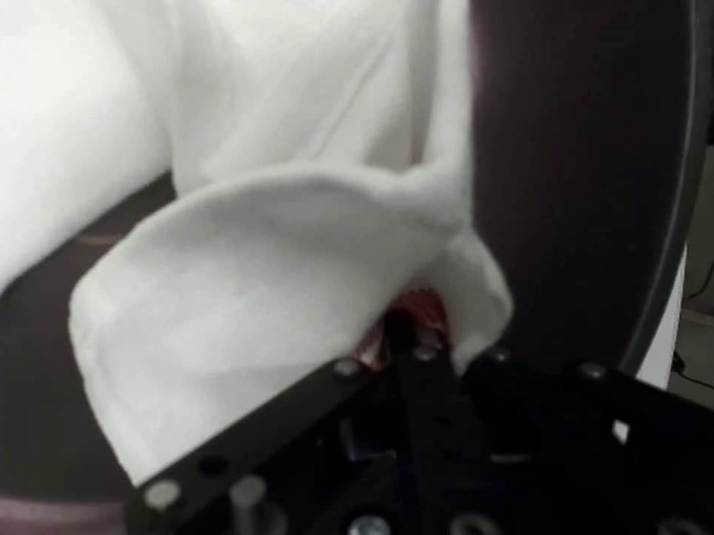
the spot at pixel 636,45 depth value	14.4 cm.
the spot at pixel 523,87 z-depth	16.5 cm.
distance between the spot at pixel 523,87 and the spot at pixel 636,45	3.0 cm.
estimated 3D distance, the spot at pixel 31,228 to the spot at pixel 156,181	3.7 cm.
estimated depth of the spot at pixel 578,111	15.6 cm.
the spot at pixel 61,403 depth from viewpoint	16.0 cm.
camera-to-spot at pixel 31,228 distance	14.8 cm.
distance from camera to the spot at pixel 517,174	16.9 cm.
